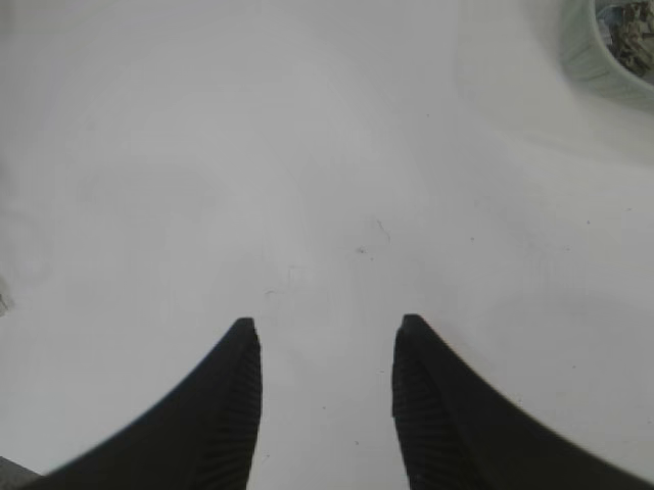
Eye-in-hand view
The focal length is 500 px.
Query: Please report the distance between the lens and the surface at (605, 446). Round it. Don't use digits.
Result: twenty-nine centimetres
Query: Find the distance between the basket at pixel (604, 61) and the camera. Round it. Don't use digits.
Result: eighteen centimetres
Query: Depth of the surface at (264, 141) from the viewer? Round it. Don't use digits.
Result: thirty centimetres
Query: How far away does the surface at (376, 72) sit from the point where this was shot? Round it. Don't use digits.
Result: twenty-nine centimetres
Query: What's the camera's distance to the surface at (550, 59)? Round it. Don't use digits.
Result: twenty-seven centimetres
